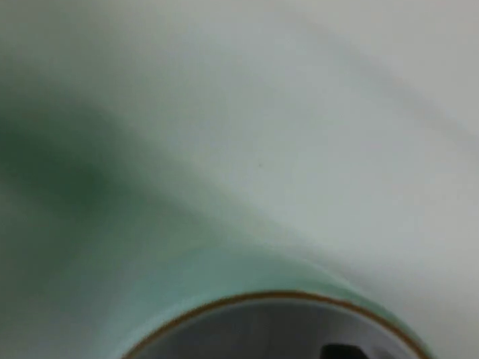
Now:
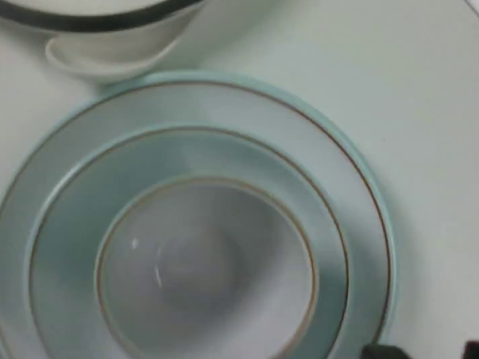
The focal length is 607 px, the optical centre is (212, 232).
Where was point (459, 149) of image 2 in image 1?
out of view
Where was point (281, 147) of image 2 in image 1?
out of view
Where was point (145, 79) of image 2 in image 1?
out of view
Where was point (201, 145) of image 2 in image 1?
out of view
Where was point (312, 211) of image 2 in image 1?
out of view
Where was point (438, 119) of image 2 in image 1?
out of view
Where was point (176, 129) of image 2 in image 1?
out of view
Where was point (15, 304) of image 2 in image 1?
out of view
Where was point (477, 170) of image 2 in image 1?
out of view
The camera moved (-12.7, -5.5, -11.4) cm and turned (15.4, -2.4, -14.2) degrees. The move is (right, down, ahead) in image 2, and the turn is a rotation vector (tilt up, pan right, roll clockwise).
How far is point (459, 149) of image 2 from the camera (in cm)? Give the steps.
Match in image 1: out of view, so can't triangulate
Estimated depth ≈ 29.3 cm
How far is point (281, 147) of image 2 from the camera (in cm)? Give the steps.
Match in image 1: out of view, so can't triangulate
Estimated depth ≈ 27.6 cm
